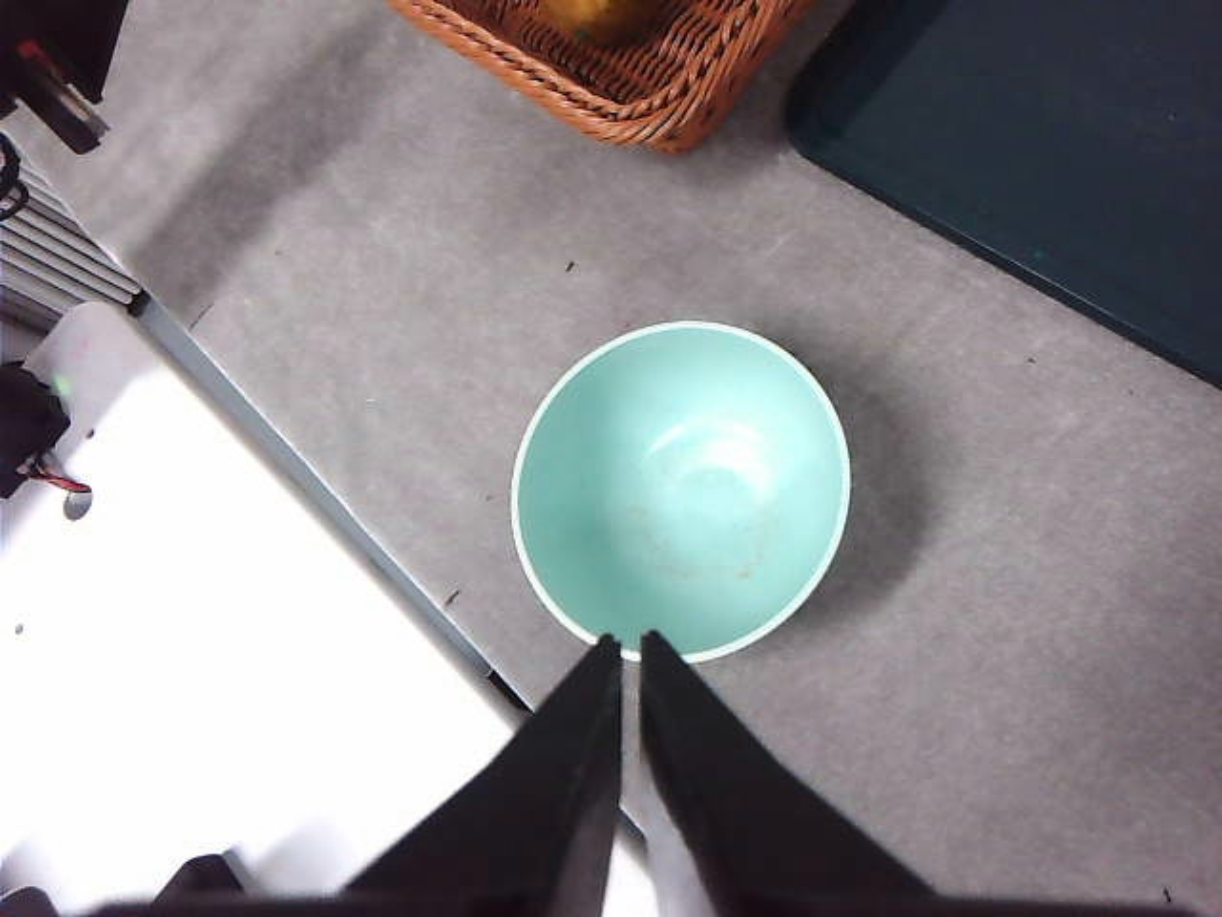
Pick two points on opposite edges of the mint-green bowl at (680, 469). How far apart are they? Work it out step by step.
Physical span ≈ 11.9 cm
Opposite edges: (512, 490), (848, 490)
Span in the image = 848 - 512 = 336 px
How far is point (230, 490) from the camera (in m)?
0.42
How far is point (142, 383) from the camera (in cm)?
46.3
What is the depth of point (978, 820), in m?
0.29
